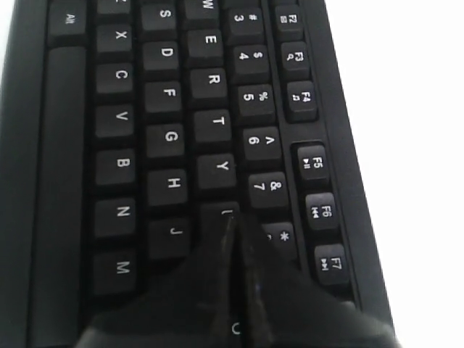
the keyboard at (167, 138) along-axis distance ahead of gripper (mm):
34
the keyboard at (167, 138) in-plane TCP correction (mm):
left by 26; up by 32
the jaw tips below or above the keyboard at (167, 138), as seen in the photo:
below
